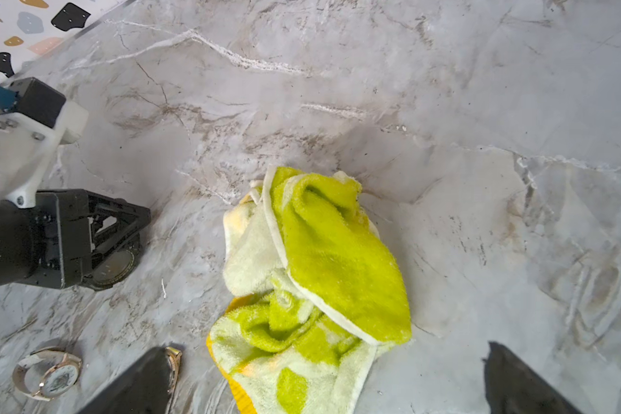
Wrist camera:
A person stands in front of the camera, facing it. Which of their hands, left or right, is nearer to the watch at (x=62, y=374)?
Right
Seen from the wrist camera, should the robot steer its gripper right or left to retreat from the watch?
Right
